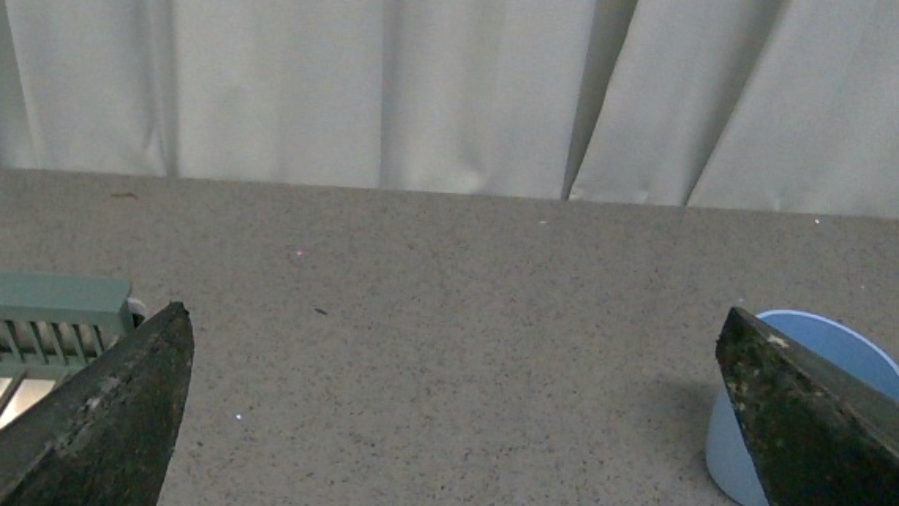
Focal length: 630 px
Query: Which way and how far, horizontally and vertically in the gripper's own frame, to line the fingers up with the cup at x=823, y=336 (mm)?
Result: 237 millimetres to the right; 174 millimetres down
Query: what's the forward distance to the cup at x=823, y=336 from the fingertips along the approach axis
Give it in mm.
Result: 195 millimetres
